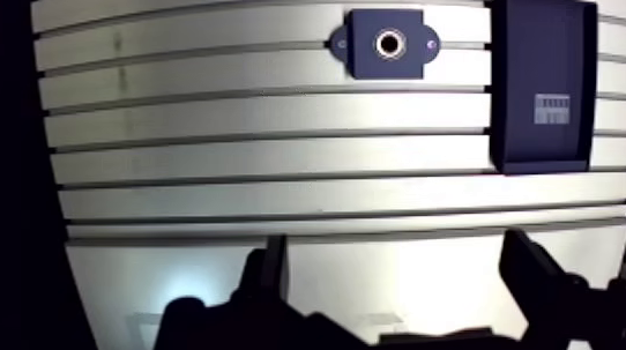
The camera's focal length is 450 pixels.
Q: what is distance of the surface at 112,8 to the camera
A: Around 45.0 cm
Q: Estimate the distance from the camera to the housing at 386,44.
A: Around 45.1 cm
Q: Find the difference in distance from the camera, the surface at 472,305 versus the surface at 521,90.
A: Around 8.6 cm
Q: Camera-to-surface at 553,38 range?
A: Around 45.0 cm
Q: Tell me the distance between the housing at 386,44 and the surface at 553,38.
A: Around 20.8 cm
